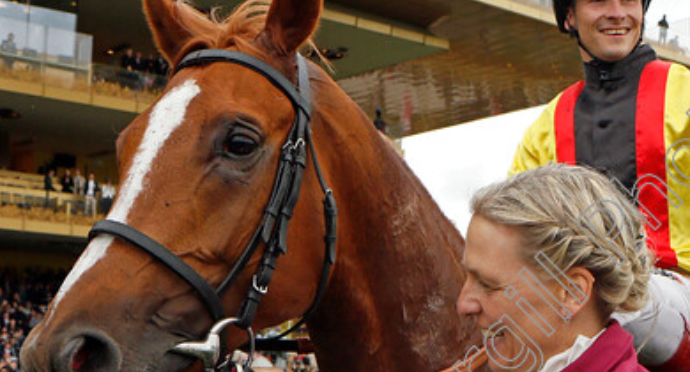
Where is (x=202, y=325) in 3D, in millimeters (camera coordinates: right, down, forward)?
(-272, 267, 1811)

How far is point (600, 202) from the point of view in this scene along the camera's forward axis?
152 cm

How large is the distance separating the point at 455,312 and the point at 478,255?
0.73 metres

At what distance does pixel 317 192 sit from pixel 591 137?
87cm

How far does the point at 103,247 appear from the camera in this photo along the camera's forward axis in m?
1.76

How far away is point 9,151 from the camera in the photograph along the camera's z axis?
2486 cm

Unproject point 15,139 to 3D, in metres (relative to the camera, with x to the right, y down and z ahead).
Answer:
(-8.41, -1.16, 24.83)

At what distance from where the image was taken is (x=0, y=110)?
22728mm

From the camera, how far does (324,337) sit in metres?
2.16

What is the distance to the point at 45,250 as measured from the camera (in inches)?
1008

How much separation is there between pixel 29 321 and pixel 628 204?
2046cm

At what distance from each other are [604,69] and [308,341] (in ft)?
3.55

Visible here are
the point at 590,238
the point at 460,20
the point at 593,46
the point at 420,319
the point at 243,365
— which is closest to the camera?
the point at 590,238

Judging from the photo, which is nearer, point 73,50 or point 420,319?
point 420,319

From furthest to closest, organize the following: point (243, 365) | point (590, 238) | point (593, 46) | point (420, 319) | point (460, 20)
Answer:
point (460, 20) > point (593, 46) > point (420, 319) > point (243, 365) > point (590, 238)

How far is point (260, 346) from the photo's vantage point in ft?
7.63

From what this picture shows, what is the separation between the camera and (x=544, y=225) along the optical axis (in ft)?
4.74

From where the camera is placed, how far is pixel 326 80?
7.35ft

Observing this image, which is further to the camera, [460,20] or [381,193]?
[460,20]

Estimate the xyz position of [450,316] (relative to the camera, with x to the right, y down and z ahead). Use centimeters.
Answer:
(25, 31, 219)

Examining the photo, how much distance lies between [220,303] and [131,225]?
8.6 inches

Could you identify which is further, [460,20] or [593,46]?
[460,20]

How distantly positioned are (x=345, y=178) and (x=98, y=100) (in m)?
20.5
